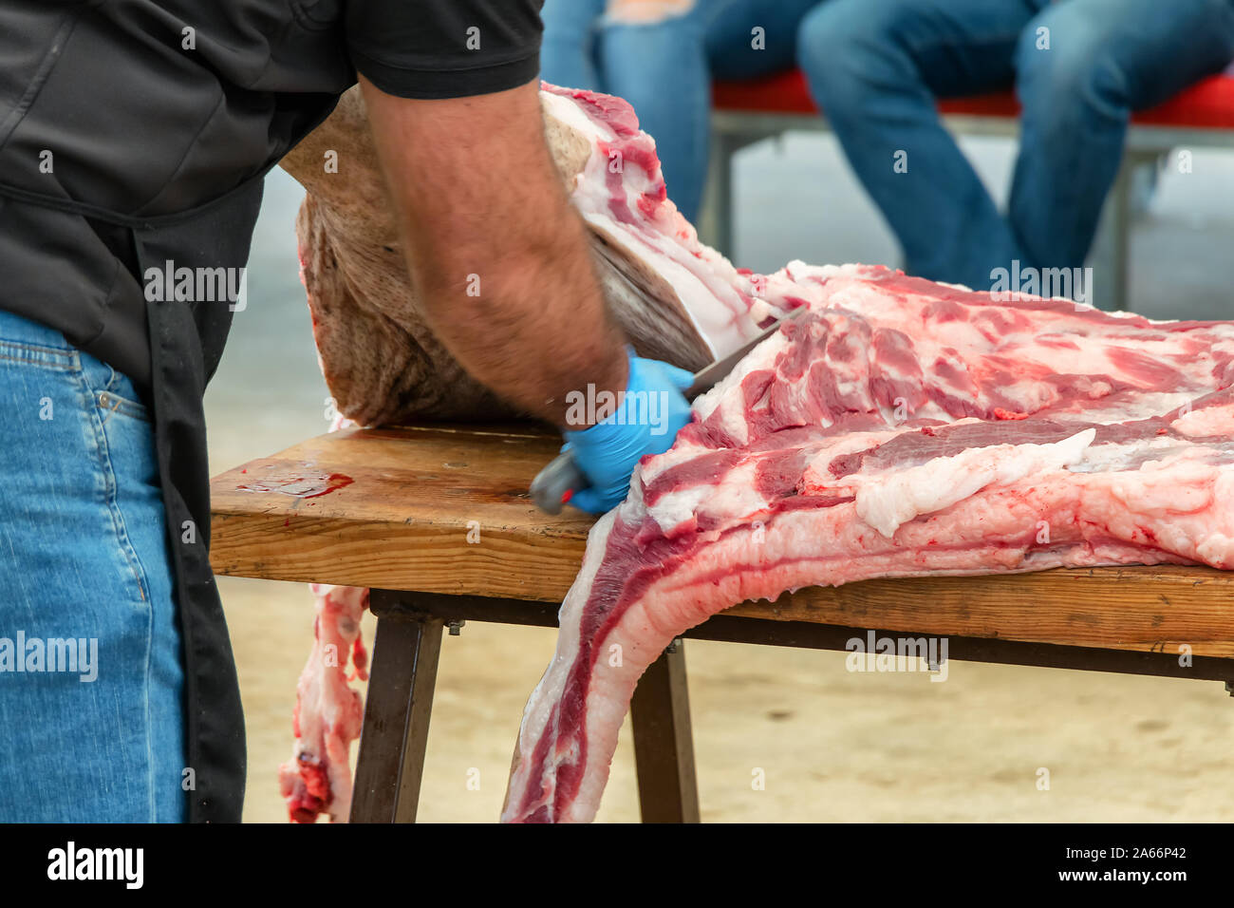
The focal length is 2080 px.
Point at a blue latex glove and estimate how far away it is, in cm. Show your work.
Location: (629, 432)
Edge pixels: (578, 506), (675, 366)
Size in pixels = √((675 - 578)² + (506 - 366)²) = 170 px
Real size ≈ 13.8 cm
Distance from the camera = focal length × real size / size in pixels = 2080 × 13.8 / 170 = 168.8 cm
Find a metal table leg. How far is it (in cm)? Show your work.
Location: (396, 714)
Edge pixels: (382, 821), (408, 615)
Size in pixels = √((408 - 382)² + (821 - 615)²) = 208 px
Real size ≈ 17.9 cm
Distance from the camera = focal length × real size / size in pixels = 2080 × 17.9 / 208 = 179.0 cm
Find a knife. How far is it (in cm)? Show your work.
Location: (568, 469)
Edge pixels: (533, 500), (805, 307)
Size in pixels = √((805 - 533)² + (500 - 307)²) = 334 px
Real size ≈ 26.8 cm
Distance from the camera = focal length × real size / size in pixels = 2080 × 26.8 / 334 = 166.9 cm
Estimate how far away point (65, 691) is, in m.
1.399
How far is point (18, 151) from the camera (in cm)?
135.6
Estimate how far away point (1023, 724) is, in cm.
257.5
